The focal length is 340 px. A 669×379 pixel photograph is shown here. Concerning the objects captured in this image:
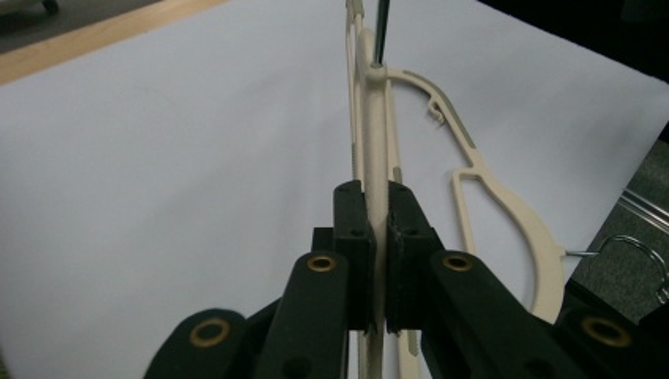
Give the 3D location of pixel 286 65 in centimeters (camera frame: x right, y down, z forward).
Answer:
(-5.4, -13.9, 38.3)

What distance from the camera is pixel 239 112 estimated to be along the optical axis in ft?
1.11

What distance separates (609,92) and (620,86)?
0.076 feet

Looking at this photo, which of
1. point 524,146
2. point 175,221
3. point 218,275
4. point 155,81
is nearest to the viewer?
point 218,275

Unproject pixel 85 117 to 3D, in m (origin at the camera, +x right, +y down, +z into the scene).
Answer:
(-0.237, -0.069, 0.324)

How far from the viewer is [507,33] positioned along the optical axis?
0.44m

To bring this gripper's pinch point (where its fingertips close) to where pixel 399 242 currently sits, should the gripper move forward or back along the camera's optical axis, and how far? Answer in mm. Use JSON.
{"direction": "back", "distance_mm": 36}

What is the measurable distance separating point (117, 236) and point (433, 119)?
0.30 meters

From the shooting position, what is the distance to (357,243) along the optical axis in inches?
3.06

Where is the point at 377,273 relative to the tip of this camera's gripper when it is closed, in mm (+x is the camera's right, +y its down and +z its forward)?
(1, 14, -28)

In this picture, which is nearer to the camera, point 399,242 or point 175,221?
point 399,242

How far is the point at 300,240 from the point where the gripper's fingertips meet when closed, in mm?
155

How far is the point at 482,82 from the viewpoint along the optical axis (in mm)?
383

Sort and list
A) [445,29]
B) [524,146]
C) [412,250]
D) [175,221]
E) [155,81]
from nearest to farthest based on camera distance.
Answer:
[412,250] < [175,221] < [524,146] < [155,81] < [445,29]

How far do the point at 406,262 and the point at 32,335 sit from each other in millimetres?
258

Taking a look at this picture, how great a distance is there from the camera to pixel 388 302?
3.30 inches

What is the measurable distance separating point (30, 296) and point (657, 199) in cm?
142.2

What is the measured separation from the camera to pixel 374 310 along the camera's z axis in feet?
0.28

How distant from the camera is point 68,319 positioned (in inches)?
8.67

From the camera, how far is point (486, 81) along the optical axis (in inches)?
15.13

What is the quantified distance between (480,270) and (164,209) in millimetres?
261

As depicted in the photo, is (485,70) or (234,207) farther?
(485,70)

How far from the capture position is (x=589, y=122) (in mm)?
353

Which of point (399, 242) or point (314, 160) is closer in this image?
point (399, 242)

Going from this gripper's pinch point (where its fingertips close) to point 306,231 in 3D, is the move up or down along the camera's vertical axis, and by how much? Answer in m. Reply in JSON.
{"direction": "down", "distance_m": 0.025}

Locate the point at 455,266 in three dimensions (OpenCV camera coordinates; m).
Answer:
(0.025, 0.016, 0.071)

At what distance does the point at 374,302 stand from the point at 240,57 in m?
0.37
